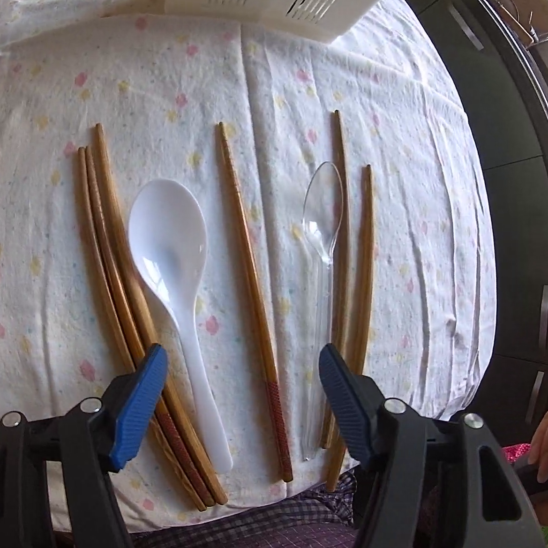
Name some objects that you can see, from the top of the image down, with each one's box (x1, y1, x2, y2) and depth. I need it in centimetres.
- wooden chopstick: [321, 110, 351, 449], 16.9 cm
- wooden chopstick: [95, 124, 228, 505], 13.5 cm
- wooden chopstick: [82, 148, 214, 511], 13.8 cm
- clear plastic spoon: [302, 162, 343, 460], 16.5 cm
- wooden chopstick: [326, 165, 375, 492], 17.1 cm
- white plastic spoon: [128, 180, 233, 473], 13.9 cm

